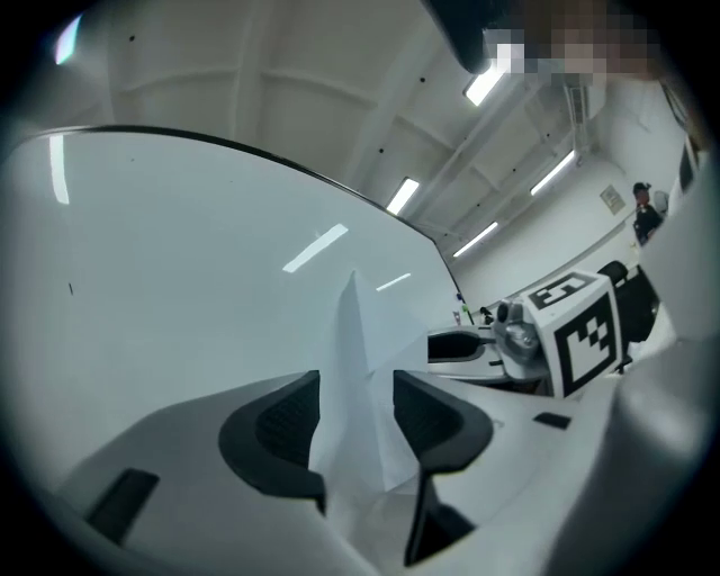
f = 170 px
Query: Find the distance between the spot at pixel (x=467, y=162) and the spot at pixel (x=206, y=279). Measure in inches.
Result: around 139.1 inches
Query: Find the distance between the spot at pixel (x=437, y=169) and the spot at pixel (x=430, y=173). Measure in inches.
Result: around 5.8 inches
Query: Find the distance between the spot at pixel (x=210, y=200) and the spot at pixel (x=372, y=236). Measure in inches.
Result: around 10.2 inches
